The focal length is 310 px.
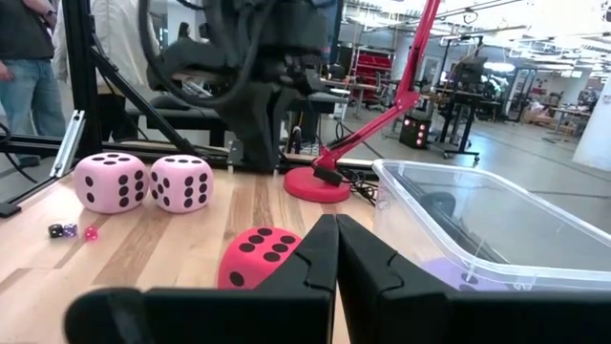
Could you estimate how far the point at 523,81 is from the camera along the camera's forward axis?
542.0cm

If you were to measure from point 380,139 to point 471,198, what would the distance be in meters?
4.69

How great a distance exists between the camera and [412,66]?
62.4 centimetres

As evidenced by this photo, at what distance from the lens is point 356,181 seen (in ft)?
2.39

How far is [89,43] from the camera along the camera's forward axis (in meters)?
0.61

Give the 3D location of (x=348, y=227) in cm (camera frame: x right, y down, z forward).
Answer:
(1.3, 1.6, 9.2)

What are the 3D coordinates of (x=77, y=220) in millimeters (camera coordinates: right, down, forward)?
(-344, 71, 465)

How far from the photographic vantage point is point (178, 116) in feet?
3.17

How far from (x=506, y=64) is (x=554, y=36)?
76.3 cm

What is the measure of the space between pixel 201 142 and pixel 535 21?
620.9cm

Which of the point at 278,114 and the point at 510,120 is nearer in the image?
the point at 278,114

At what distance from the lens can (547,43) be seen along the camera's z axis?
16.841 ft

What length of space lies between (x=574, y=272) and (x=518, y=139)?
20.896 feet

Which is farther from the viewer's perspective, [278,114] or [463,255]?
[278,114]

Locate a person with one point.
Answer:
[28, 57]

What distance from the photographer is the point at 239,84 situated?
10.32 inches

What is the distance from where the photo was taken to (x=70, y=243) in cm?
41.3

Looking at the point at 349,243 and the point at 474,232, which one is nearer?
the point at 349,243
